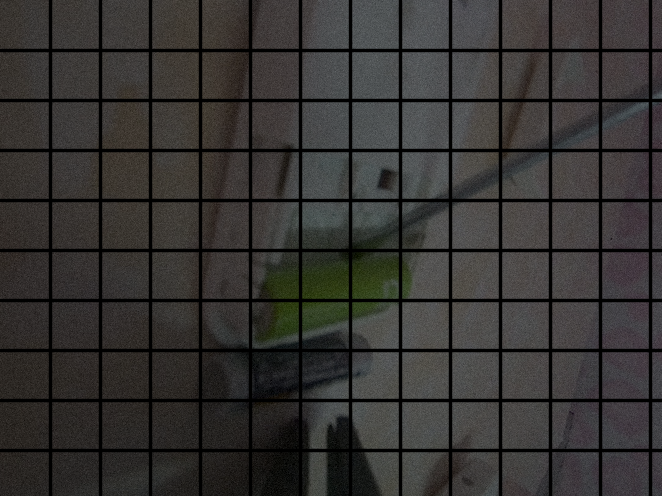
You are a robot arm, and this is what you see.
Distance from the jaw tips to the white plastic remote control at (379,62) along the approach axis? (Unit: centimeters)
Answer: 0.8
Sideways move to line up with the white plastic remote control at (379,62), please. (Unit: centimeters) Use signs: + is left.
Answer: -1.1
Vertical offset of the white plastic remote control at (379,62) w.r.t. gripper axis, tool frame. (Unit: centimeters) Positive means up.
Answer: 7.7
